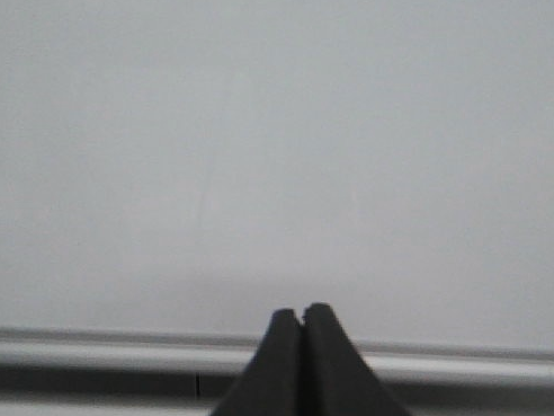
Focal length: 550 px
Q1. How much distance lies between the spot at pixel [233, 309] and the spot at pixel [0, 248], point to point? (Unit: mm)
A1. 114mm

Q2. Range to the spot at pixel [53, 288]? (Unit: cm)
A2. 27.8cm

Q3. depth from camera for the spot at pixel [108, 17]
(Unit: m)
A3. 0.225m

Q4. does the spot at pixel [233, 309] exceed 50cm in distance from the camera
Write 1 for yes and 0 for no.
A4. 0

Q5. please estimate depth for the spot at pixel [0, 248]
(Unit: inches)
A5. 10.5in

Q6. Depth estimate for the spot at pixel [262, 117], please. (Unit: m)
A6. 0.249m

